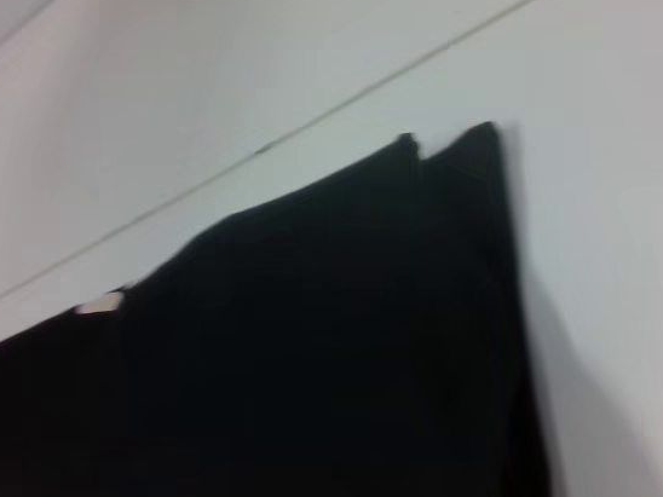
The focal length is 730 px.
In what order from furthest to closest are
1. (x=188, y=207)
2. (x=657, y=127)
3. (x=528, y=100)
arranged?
(x=188, y=207) > (x=528, y=100) > (x=657, y=127)

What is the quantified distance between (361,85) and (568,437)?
25.0 cm

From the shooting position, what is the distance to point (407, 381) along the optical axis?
0.270m

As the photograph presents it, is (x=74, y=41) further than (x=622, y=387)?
Yes

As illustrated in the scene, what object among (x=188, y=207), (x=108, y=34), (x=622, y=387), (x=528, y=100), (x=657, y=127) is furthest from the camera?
(x=108, y=34)

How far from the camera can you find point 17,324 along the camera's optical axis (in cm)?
52.5

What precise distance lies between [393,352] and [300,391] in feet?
0.143

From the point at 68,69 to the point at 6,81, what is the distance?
185mm

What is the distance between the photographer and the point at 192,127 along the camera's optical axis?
1.739 feet

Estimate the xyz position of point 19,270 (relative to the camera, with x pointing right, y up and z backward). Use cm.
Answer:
(-24.3, -1.7, -57.8)

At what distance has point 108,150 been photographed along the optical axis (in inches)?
23.80

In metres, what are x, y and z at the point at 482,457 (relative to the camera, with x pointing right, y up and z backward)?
(0.049, -0.068, -0.239)

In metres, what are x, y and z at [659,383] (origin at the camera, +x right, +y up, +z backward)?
(0.100, -0.042, -0.224)

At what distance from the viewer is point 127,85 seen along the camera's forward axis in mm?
664

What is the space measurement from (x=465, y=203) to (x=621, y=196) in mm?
65

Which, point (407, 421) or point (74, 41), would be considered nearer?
point (407, 421)

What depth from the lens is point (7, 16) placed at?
1.030 metres

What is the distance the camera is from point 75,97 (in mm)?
734

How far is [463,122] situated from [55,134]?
1.605ft

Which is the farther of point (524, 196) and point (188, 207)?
point (188, 207)

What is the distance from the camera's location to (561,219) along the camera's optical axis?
280mm

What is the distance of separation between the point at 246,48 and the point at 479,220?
0.307 m

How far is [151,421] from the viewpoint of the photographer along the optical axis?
0.339 meters
